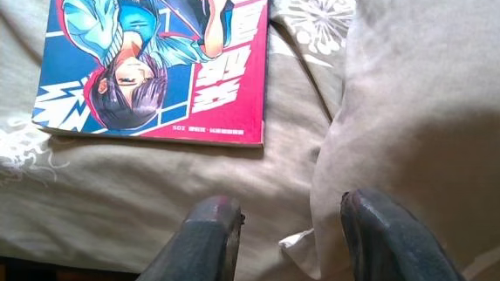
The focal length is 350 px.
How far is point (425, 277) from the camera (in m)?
0.059
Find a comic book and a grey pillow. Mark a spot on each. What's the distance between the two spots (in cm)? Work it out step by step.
Comic book: at (156, 58), depth ≈ 24.1 cm
Grey pillow: at (436, 110), depth ≈ 15.7 cm
Gap across the image ≈ 16.5 cm
Depth gap = 24.1 − 15.7 = 8.4 cm
Distance = √(gap across the image² + depth gap²) = √(16.5² + 8.4²) = 18.5 cm
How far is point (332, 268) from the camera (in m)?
0.209
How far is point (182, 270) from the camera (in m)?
0.061
